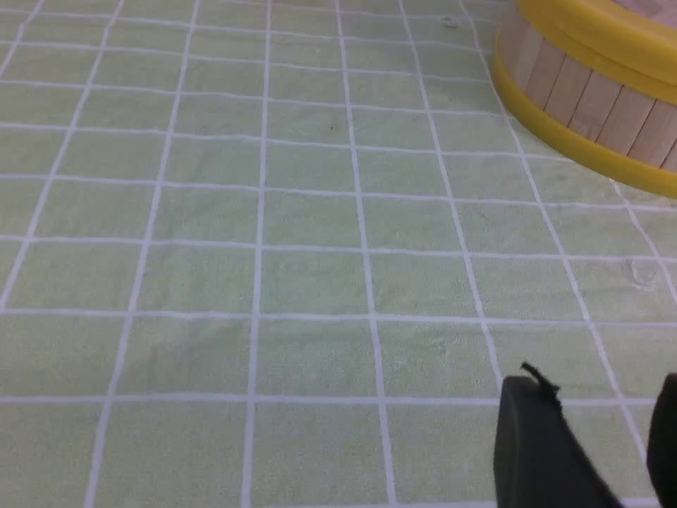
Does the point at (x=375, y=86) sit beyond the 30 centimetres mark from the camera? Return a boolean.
true
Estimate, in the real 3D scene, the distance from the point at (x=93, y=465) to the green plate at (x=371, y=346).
This photo doesn't show any green plate.
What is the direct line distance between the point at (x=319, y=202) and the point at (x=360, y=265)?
4.6 centimetres
